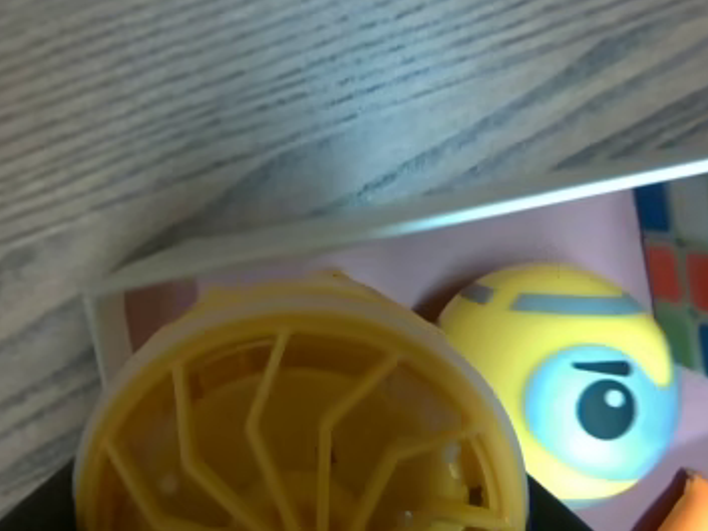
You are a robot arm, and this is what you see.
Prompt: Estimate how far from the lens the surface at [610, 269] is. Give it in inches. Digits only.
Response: 8

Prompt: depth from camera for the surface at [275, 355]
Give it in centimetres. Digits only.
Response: 7

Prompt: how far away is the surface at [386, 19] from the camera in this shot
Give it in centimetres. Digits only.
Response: 18

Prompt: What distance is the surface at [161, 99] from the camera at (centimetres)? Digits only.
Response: 18

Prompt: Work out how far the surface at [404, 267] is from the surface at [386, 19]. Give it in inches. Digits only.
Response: 3

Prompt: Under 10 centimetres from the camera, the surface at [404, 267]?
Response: No.

